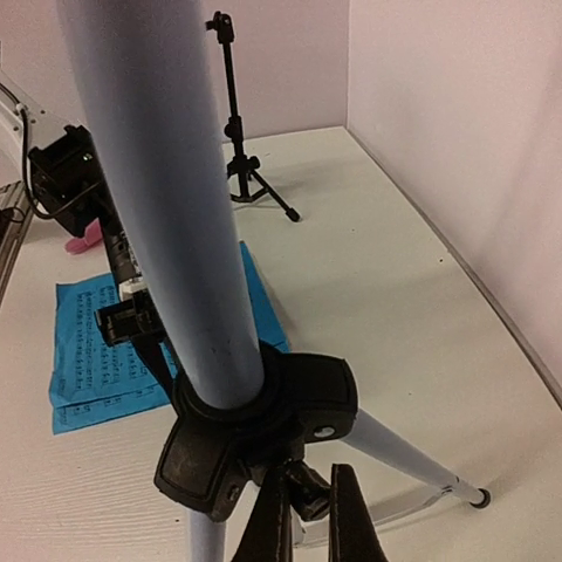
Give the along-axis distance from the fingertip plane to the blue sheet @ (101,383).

266 millimetres

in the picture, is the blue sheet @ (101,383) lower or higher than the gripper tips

higher

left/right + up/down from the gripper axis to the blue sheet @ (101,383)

left: 246 millimetres / down: 207 millimetres

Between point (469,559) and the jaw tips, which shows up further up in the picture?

the jaw tips

